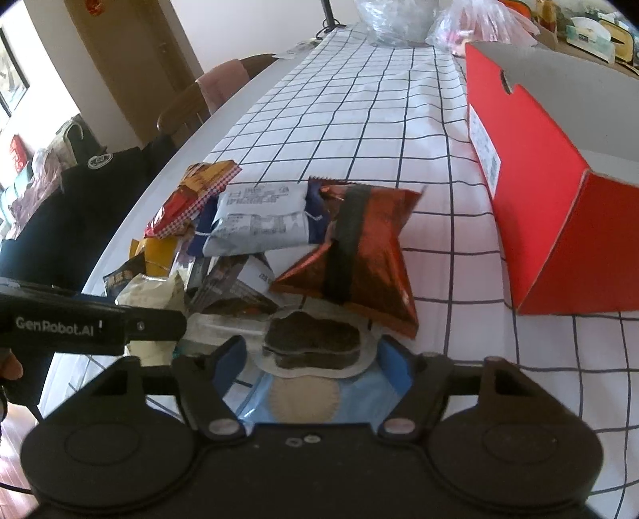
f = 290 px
how far away is the grey-white packet @ (260, 223) from the camera in this shot

0.162 metres

i need the depth for the blue wrapper @ (363, 401)

0.139 metres

Give me the range from the camera to the point at (405, 70).

0.413 metres

